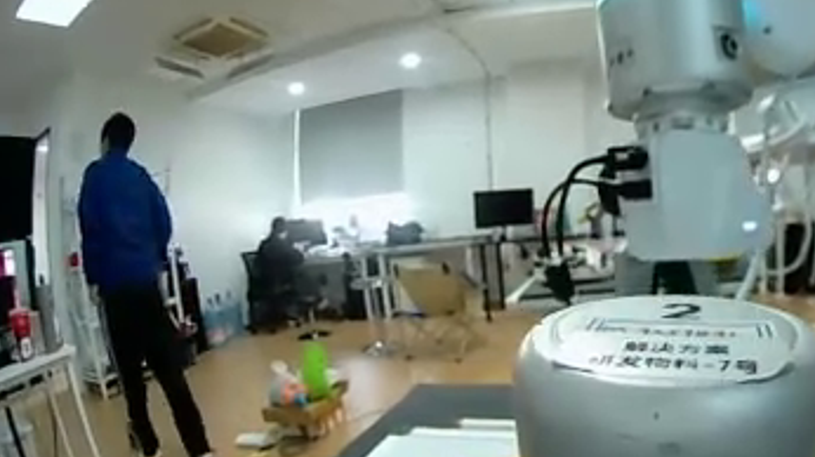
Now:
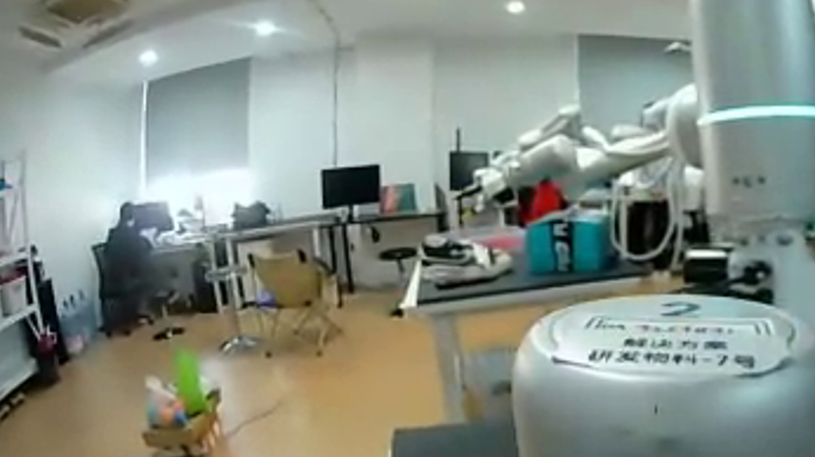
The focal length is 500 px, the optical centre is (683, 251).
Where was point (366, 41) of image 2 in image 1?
[514, 72]
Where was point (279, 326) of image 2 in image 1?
[422, 333]
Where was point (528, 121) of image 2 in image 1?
hidden
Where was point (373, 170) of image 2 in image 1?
[526, 193]
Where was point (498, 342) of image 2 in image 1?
hidden
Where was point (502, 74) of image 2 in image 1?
hidden
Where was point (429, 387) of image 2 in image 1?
hidden
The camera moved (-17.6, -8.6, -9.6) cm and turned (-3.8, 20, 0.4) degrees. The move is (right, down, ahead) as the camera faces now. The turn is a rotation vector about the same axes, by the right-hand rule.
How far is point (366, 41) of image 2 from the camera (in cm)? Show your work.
Same point in image 1: (514, 72)
Lens distortion: too large to triangulate
Estimated depth ≈ 378.5 cm
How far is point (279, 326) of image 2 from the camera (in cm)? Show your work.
Same point in image 1: (422, 333)
Lens distortion: too large to triangulate
Estimated depth ≈ 298.1 cm
